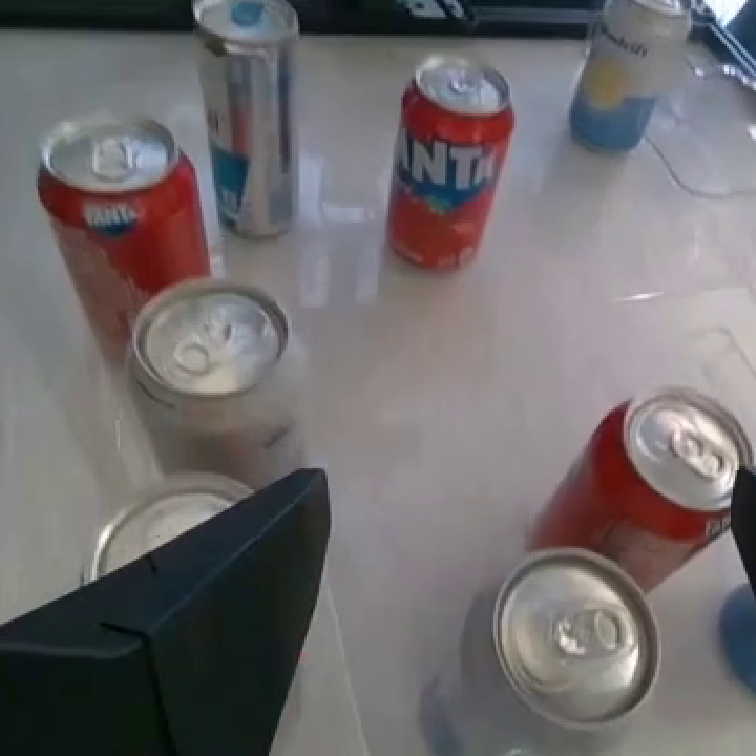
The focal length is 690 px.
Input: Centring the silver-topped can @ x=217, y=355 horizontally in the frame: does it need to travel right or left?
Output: Right.
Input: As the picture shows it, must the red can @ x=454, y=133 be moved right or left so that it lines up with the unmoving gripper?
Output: Right.
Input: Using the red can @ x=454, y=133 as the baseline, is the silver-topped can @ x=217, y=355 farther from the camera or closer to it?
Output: Closer.
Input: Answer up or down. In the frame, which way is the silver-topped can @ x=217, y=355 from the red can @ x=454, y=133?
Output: Down.
